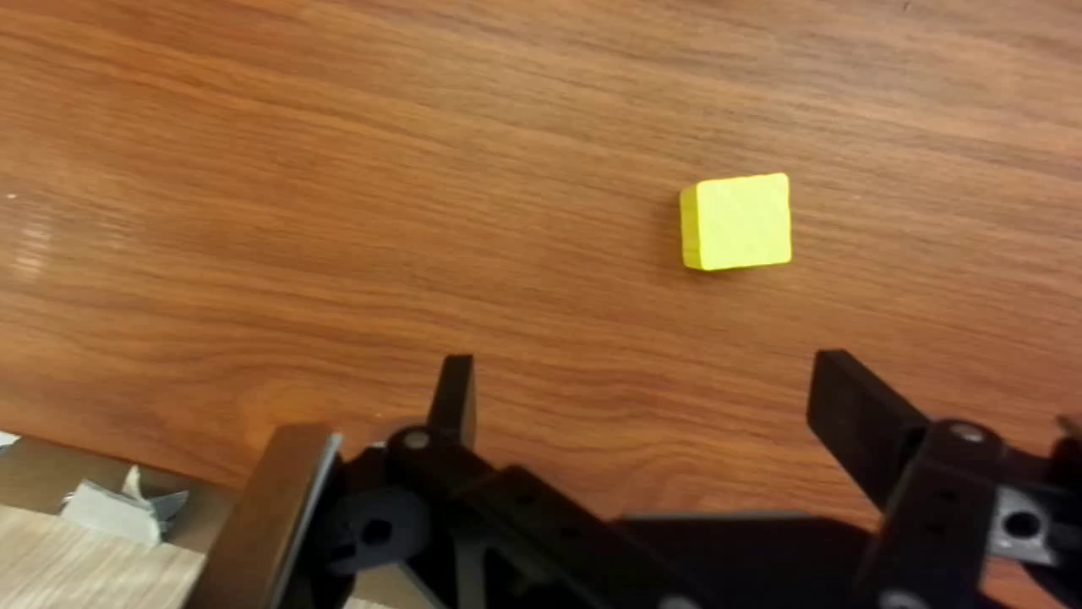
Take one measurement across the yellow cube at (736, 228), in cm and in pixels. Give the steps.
Actual size ≈ 3.0 cm
Opposite edges: (731, 178), (740, 268)
Apparent size = √((740 − 731)² + (268 − 178)²) = 90 px
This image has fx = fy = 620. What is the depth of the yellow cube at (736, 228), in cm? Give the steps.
Depth = focal length × actual size ÷ apparent size = 620 × 3.0 ÷ 90 = 20.7 cm
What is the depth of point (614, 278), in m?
0.25
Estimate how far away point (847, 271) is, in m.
0.24
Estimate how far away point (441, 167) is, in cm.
24.6
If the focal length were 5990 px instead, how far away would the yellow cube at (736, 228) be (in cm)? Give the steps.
Depth = focal length × actual size ÷ apparent size = 5990 × 3.0 ÷ 90 = 199.7 cm
